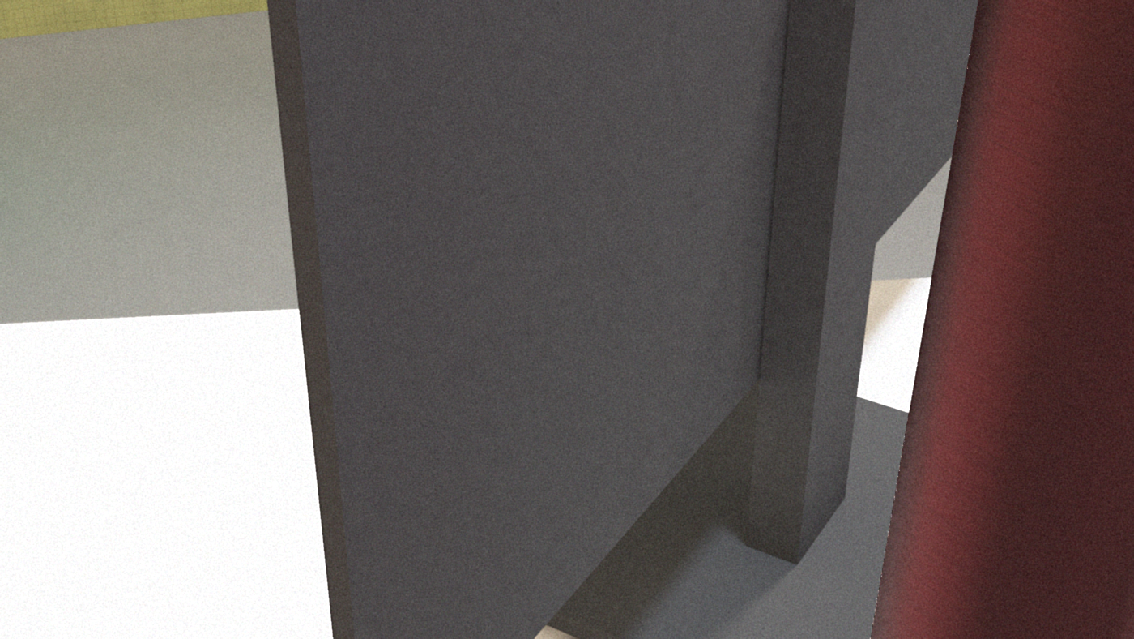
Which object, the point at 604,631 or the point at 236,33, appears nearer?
the point at 604,631

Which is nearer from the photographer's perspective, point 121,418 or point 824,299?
point 824,299

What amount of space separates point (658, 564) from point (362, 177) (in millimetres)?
373

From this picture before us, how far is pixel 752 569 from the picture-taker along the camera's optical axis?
715 mm

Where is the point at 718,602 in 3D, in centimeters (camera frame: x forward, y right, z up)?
(69.7, 6.6, -12.2)

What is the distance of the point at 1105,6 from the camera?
0.585 feet

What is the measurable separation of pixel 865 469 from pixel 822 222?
0.190 m

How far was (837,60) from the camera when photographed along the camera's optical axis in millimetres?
590

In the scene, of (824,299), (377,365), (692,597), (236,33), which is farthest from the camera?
(236,33)

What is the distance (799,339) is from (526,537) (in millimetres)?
184

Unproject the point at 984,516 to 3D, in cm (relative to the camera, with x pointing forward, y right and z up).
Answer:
(21.9, 5.7, -2.7)

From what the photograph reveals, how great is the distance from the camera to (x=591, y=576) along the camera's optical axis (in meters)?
0.711

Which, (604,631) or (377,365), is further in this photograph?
(604,631)

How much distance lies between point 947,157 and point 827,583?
261 mm

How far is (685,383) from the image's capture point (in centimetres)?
60.9

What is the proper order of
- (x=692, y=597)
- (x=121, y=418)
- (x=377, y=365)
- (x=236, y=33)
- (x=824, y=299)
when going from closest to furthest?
1. (x=377, y=365)
2. (x=824, y=299)
3. (x=692, y=597)
4. (x=121, y=418)
5. (x=236, y=33)

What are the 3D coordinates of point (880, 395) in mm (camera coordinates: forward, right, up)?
(845, 164, -40)

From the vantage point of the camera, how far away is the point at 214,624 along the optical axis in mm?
699

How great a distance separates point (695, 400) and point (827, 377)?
8.0 cm

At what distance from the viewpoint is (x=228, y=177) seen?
2667 millimetres

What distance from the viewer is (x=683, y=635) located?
68.0 centimetres

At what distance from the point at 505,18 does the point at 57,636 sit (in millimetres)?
401

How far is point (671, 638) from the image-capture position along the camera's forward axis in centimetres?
67.8
